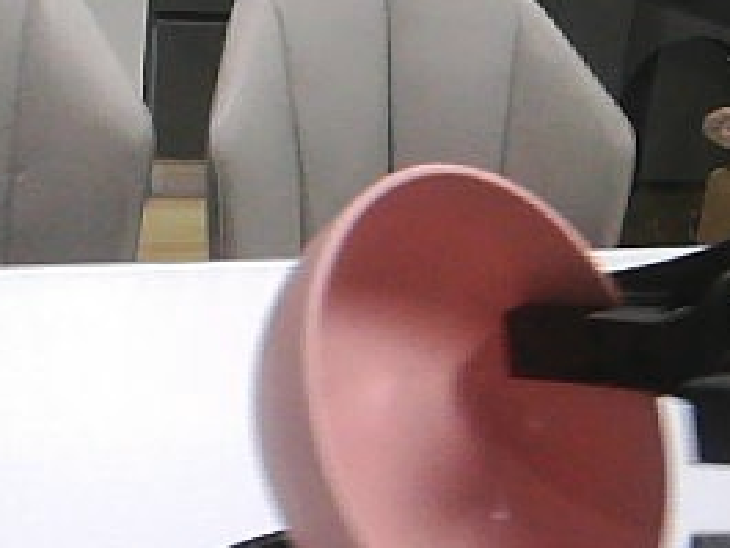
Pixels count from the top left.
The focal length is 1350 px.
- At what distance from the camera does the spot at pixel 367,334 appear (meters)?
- About 0.391 meters.
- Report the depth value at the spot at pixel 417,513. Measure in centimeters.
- Around 38.0 centimeters.
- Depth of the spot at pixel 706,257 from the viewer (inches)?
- 14.8 inches.
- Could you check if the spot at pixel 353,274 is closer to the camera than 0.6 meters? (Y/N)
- Y
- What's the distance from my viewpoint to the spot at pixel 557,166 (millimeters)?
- Its depth is about 1444 millimeters.
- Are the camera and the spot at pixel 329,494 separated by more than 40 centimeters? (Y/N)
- N
